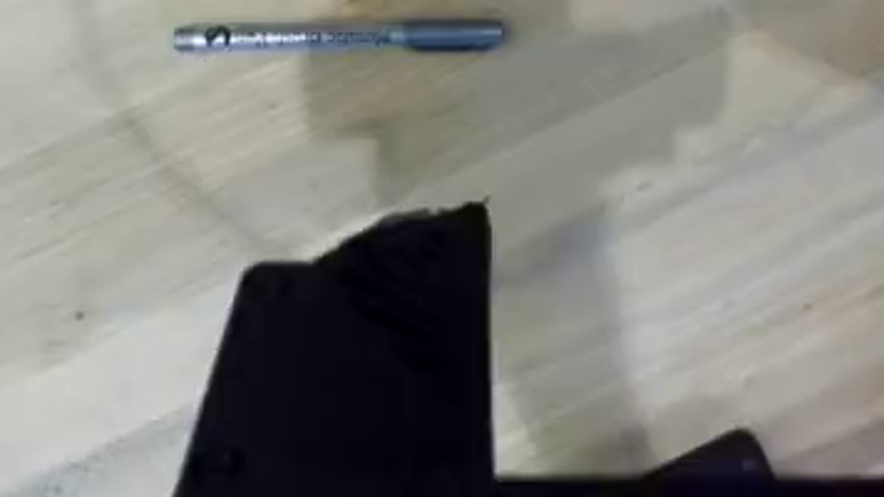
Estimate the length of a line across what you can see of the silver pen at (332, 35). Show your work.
Physical span ~ 14.4 cm
Edges: (175, 37), (507, 34)
Span in the image = sqrt((507 - 175)**2 + (37 - 34)**2) = 332 px
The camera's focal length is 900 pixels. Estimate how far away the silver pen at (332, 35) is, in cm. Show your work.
Depth = focal length * physical span / span in the image = 900 * 14.4 / 332 = 39.0 cm
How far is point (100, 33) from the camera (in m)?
0.389
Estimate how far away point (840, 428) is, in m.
0.492
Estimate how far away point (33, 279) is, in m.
0.411
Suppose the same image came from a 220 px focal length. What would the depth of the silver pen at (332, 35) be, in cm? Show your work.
Depth = focal length * physical span / span in the image = 220 * 14.4 / 332 = 9.5 cm
